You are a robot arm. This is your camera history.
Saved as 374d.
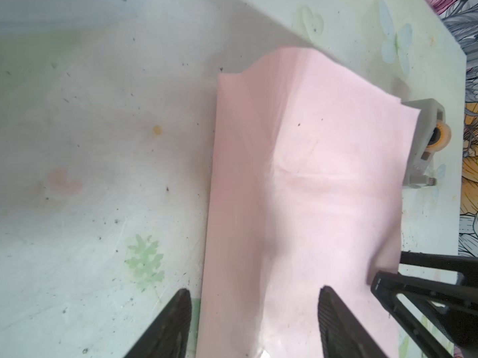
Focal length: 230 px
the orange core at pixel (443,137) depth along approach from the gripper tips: 22.4cm
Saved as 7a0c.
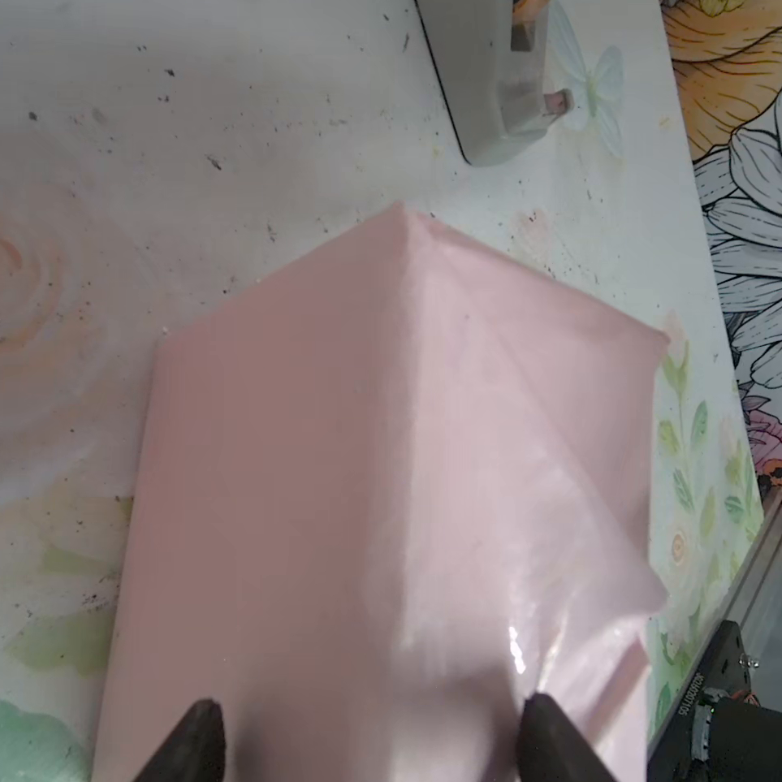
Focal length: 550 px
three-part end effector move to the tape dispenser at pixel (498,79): 6.6cm right, 10.7cm up and 25.2cm forward
